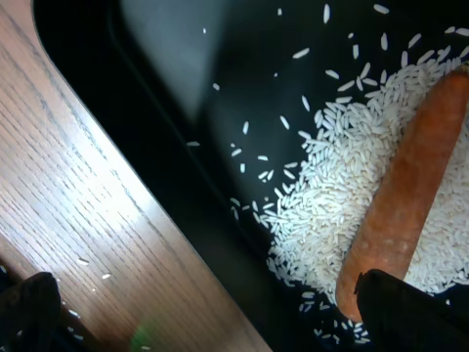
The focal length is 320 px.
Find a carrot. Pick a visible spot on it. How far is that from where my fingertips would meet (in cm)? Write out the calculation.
Where the fingertips would meet: at (202, 289), depth ≈ 9.5 cm
Carrot: at (389, 234), depth ≈ 14.3 cm
Forward = object depth - fingertip depth = 14.3 - 9.5 = 4.8 cm
Right of the fingertips ≈ 8.4 cm
Down from the fingertips ≈ -0.8 cm
Total distance = √(forward² + right² + down²) = √(4.8² + 8.4² + (-0.8)²) = 9.7 cm
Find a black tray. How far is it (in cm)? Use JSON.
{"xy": [139, 62], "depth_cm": 14.5}
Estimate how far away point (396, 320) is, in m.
0.075
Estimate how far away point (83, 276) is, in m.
0.214
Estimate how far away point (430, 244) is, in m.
0.166
